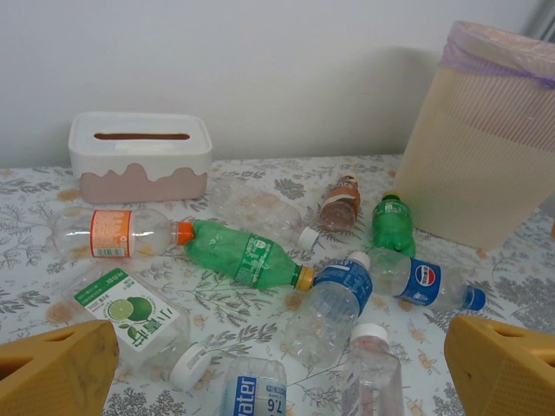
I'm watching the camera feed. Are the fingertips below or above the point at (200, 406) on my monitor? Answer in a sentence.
The fingertips appear above the point at (200, 406) in the frame.

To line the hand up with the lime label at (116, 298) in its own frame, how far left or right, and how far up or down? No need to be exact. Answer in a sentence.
You'd move 16 cm to the left and 16 cm down.

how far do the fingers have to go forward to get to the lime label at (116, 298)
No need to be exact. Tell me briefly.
20 cm forward.

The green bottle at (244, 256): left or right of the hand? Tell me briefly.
Easy: left.

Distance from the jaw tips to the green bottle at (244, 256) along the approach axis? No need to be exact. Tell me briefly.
27 cm more.

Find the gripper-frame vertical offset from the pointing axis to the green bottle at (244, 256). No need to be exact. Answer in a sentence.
It's 15 cm down.

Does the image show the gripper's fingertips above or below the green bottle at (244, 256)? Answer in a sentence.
In the image, the gripper's fingertips are below the green bottle at (244, 256).

